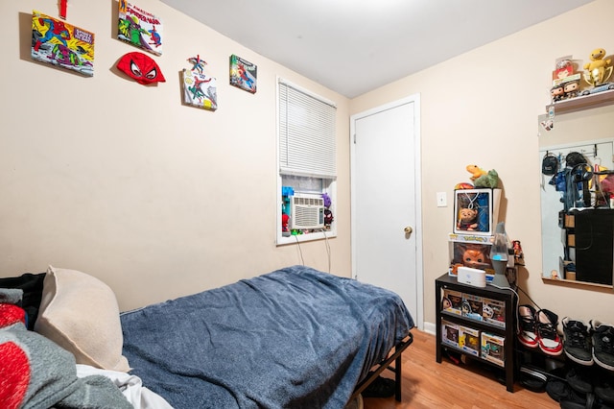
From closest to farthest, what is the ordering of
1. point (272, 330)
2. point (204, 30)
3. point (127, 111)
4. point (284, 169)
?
point (272, 330) < point (127, 111) < point (204, 30) < point (284, 169)

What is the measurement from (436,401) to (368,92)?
299cm

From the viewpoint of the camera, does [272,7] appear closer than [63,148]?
No

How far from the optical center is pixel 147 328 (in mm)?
1222

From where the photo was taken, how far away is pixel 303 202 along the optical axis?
8.45 feet

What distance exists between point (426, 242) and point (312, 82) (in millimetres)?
2120

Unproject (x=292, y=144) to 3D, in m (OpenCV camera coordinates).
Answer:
(-0.15, -0.62, 2.51)

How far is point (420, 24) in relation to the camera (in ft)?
6.09

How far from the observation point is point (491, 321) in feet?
5.80

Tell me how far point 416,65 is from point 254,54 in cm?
159

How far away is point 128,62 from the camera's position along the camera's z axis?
1.50 metres

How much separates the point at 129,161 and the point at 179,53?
868 mm

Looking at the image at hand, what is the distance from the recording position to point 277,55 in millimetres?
2258

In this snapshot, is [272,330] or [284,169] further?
[284,169]

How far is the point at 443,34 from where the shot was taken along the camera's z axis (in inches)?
77.2

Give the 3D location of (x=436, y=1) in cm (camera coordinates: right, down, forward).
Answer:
(88, -138, 164)

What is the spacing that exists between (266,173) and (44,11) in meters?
1.59

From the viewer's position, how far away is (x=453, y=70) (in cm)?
229

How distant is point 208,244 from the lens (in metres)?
1.89

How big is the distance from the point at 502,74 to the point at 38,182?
327 cm

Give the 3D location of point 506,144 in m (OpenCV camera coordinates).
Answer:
(1.66, -0.50, 2.01)

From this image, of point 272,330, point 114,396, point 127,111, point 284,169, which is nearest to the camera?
point 114,396

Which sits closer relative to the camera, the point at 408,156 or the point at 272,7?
the point at 272,7
